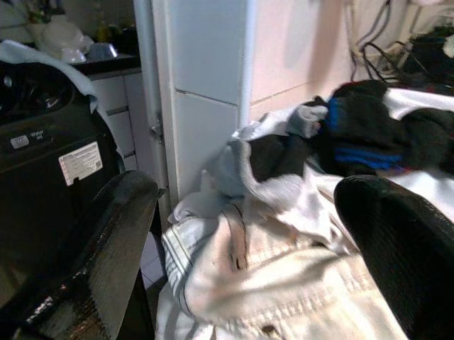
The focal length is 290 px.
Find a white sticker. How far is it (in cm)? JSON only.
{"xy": [80, 163], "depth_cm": 44.1}
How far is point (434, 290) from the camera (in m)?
0.061
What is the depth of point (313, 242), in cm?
19.9
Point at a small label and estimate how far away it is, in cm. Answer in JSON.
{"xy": [19, 142], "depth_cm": 36.8}
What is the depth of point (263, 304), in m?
0.193
